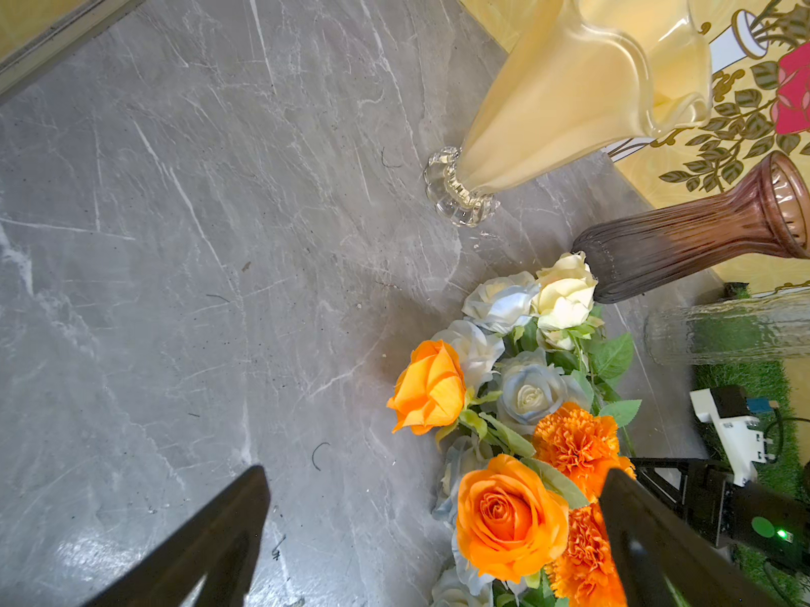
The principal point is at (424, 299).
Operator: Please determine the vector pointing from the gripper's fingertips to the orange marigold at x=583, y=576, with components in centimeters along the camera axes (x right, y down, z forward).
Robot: [10.6, 13.1, 13.8]
